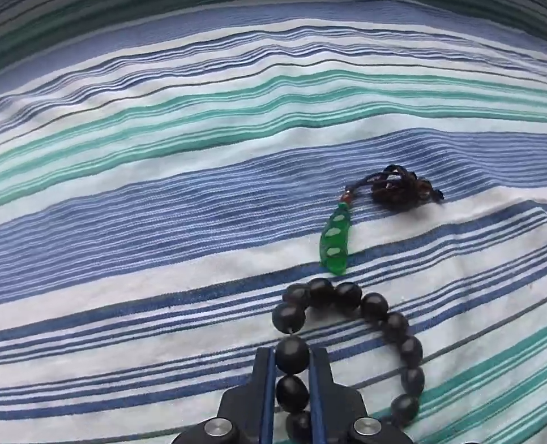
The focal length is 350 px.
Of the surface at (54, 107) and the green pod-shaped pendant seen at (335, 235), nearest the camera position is the green pod-shaped pendant seen at (335, 235).
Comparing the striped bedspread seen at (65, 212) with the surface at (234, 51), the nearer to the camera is the striped bedspread seen at (65, 212).
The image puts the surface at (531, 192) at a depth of 18.6 cm.
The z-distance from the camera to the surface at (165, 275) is 15.2 cm.
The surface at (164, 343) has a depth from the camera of 13.6 cm.
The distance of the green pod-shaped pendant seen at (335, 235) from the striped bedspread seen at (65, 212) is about 14.4 cm.
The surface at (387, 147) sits 19.5 cm from the camera.
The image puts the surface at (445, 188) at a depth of 18.1 cm.
